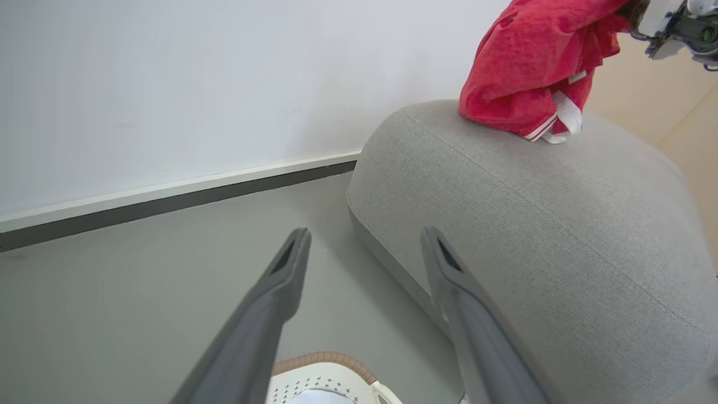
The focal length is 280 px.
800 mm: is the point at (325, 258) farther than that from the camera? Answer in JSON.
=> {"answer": false}
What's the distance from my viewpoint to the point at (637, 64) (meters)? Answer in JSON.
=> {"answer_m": 1.012}
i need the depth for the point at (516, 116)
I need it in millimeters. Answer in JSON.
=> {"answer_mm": 405}
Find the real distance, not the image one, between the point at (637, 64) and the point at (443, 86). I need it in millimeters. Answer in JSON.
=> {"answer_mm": 827}
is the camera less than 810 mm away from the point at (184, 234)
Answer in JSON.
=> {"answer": true}
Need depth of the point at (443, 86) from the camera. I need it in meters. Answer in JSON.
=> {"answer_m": 0.915}
